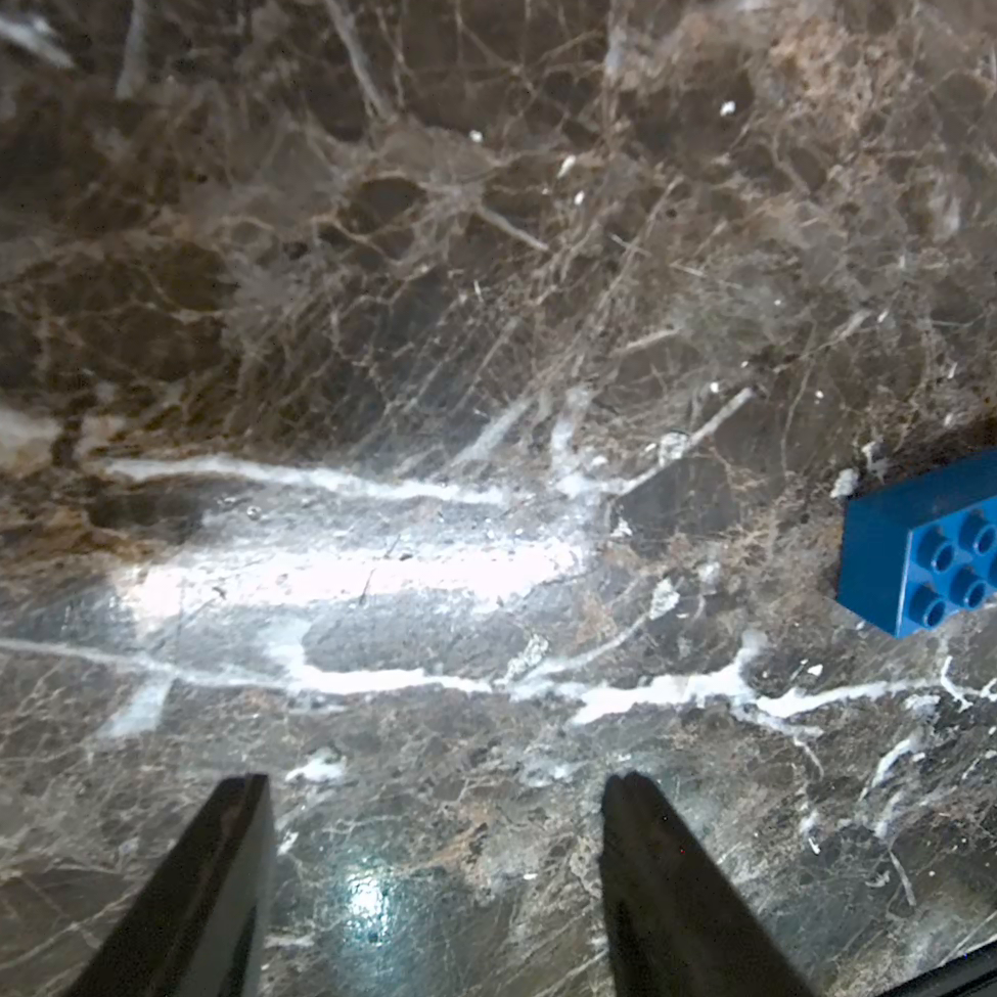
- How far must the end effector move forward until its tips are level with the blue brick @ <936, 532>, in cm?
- 8.6cm
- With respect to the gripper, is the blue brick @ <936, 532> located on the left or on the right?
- right
